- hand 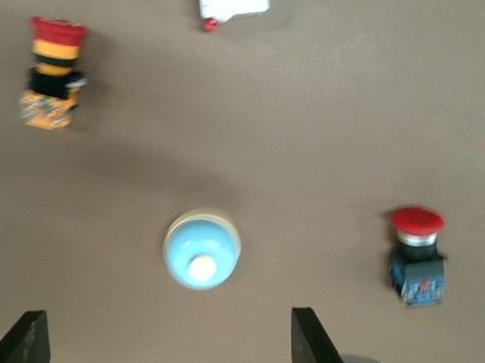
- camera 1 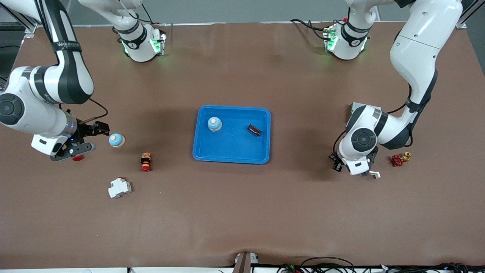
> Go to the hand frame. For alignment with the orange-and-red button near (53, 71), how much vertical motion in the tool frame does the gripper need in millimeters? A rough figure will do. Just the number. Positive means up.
+112
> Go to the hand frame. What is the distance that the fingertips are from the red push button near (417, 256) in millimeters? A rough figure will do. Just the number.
258
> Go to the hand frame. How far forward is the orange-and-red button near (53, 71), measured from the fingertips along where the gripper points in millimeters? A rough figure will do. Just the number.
146
